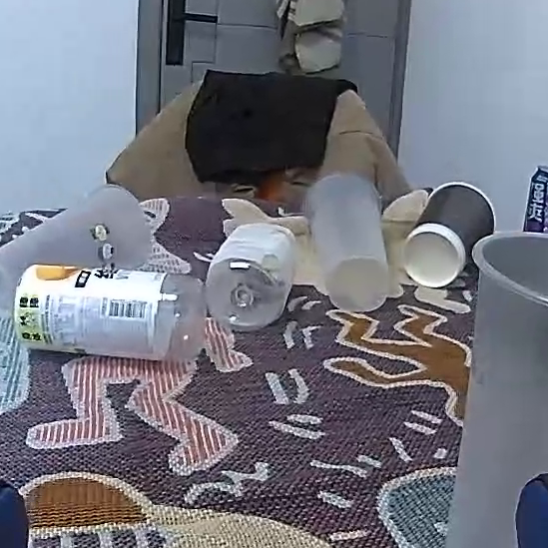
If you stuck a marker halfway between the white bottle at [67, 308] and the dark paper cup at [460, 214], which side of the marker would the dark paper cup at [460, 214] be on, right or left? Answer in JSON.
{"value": "right"}
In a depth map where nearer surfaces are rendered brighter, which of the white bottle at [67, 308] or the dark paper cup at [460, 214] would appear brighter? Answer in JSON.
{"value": "the white bottle"}
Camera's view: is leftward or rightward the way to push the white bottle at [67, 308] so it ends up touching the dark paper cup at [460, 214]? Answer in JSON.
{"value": "rightward"}
